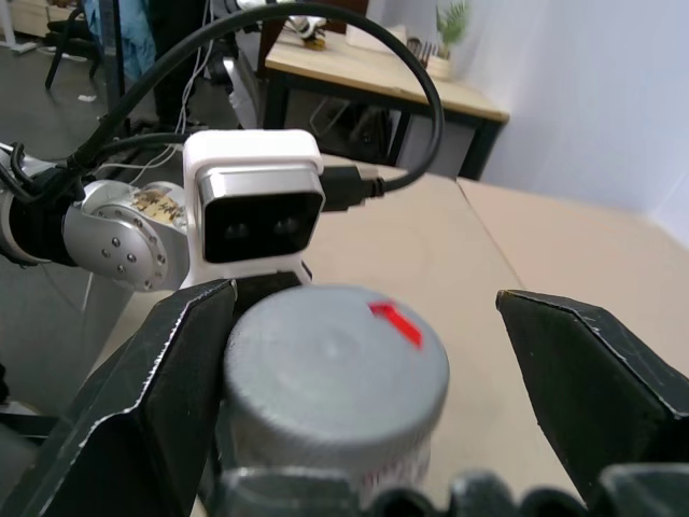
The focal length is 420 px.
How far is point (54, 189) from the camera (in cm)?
22.6
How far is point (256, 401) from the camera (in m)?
0.079
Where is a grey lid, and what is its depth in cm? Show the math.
Pixel: (331, 388)
Opposite edges: (226, 379), (448, 379)
Apparent span = 448 − 226 = 222 px
True span ≈ 4.6 cm
Depth = focal length × true span ÷ apparent span = 420 × 4.6 ÷ 222 = 8.7 cm
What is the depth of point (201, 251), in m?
0.152
